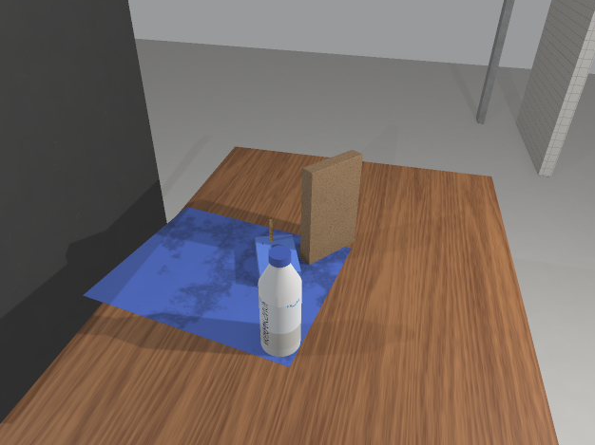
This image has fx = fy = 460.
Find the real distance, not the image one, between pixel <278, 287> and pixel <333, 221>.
10.2in
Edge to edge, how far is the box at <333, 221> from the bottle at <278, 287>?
6.1in
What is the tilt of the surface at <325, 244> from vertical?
0°
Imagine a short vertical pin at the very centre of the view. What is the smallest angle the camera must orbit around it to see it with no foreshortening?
34°
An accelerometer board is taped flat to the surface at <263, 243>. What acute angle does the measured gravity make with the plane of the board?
89°
